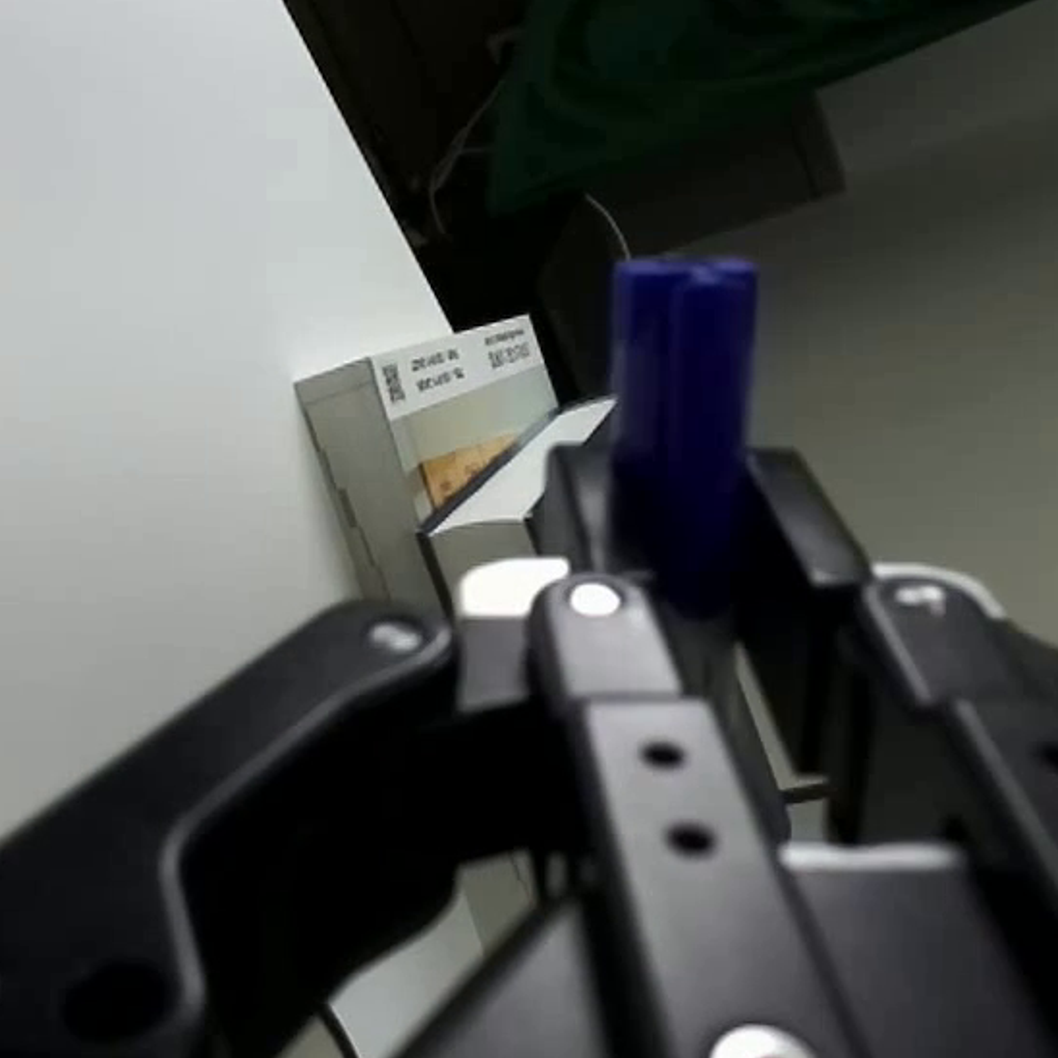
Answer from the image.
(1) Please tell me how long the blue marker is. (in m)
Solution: 0.038m
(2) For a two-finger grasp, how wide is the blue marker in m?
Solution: 0.014m
